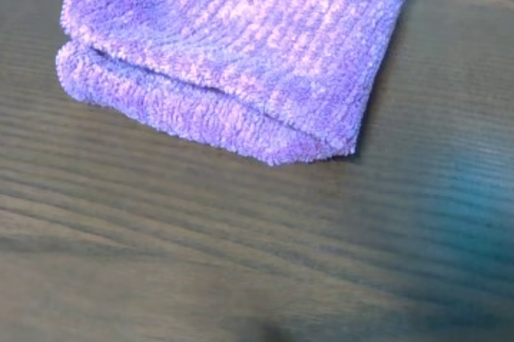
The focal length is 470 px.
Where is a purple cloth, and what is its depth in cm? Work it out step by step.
Position in the image: (228, 50)
Endpoints: (57, 64), (378, 64)
Size in the image = 378 - 57 = 321 px
Real size: about 15.1 cm
Depth = focal length * real size / size in the image = 470 * 15.1 / 321 = 22.1 cm
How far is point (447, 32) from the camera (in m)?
0.25
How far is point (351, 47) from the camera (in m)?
0.22
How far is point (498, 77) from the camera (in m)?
0.23
